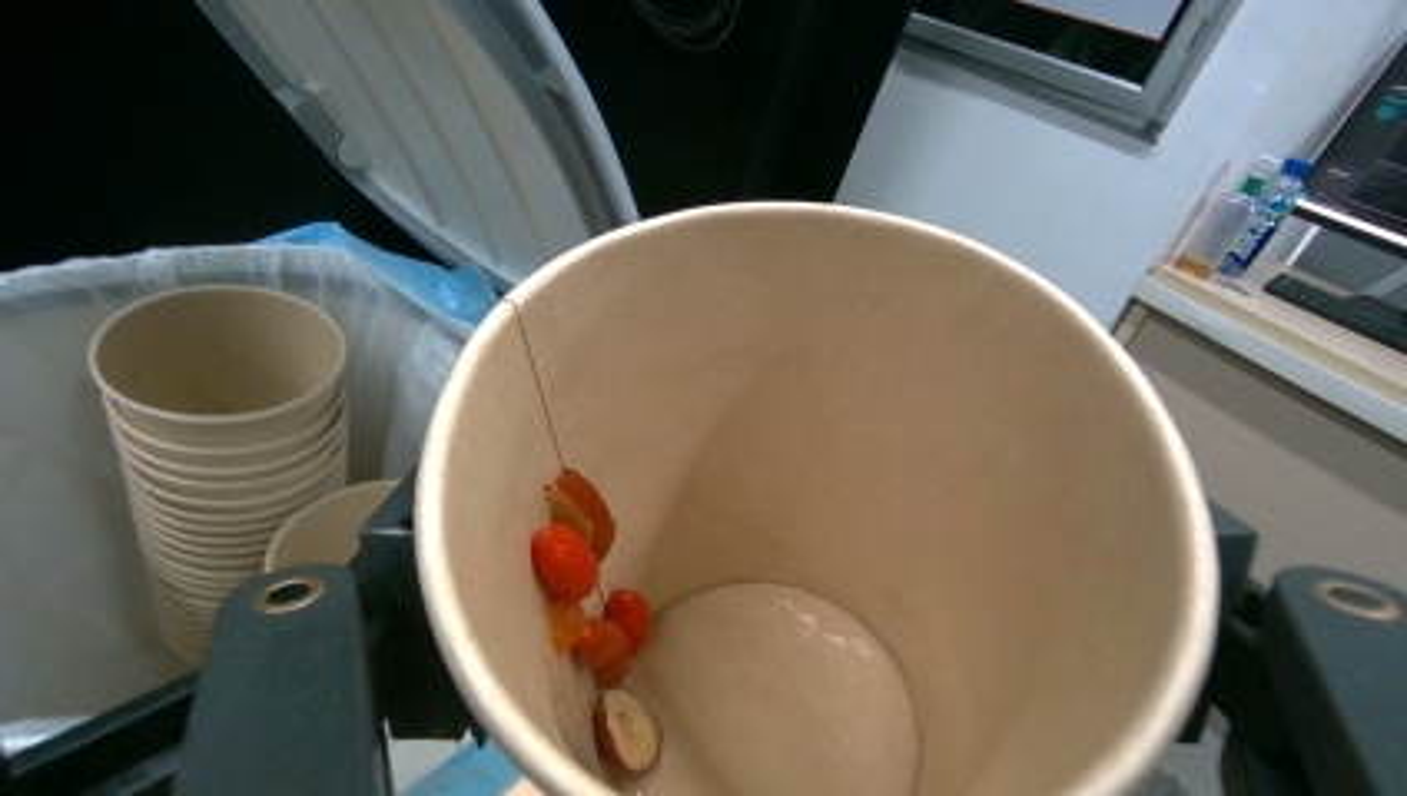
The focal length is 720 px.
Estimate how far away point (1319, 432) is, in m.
1.10
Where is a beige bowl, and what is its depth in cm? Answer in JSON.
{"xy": [861, 426], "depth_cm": 12.6}
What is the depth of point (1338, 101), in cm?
126.5
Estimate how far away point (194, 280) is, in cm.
27.2
